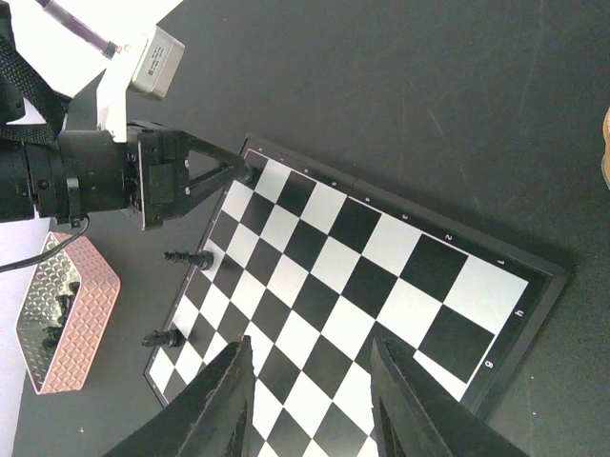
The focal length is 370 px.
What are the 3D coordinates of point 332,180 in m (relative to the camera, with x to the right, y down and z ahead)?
(0.024, -0.038, 0.284)

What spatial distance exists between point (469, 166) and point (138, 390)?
410mm

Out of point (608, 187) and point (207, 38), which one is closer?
point (608, 187)

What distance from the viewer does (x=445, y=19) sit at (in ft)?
0.876

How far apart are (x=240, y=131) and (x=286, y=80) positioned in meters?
0.071

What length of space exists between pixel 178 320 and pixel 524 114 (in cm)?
33.7

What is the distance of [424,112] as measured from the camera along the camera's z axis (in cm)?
26.3

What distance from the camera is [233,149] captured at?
0.393 meters

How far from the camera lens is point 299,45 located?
0.360 m

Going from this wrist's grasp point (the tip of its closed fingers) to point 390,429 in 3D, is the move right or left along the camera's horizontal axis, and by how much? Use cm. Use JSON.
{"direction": "right", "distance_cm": 1.7}

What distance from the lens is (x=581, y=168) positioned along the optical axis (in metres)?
0.199

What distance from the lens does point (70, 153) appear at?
8.97 inches

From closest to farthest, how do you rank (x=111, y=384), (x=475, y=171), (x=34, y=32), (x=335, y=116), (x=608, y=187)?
(x=608, y=187), (x=475, y=171), (x=335, y=116), (x=111, y=384), (x=34, y=32)

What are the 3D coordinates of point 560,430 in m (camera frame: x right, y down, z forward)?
(0.129, 0.100, 0.183)

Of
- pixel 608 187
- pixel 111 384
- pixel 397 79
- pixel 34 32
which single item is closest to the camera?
pixel 608 187

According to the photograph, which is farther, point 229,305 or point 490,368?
point 229,305

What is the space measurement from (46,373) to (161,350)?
26.2 cm

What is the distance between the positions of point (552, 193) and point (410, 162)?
8.9 cm

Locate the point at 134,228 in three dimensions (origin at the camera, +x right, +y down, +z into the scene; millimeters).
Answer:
(-222, -1, 495)

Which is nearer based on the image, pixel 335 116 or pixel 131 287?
pixel 335 116

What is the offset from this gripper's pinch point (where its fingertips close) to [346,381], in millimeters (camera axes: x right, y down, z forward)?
(27, 66, 149)

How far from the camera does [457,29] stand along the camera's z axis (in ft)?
0.851

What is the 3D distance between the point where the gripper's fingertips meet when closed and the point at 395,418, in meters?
0.026

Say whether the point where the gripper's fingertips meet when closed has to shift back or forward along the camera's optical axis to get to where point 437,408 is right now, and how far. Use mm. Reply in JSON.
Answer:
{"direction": "back", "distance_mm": 37}

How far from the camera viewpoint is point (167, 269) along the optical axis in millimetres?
428

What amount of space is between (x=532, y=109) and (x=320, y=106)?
0.165 metres

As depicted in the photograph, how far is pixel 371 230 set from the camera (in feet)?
0.834
